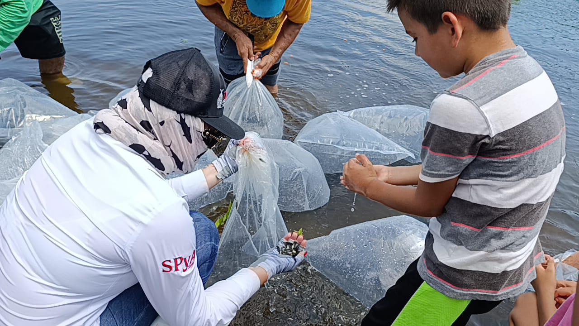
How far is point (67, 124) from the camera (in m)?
2.639
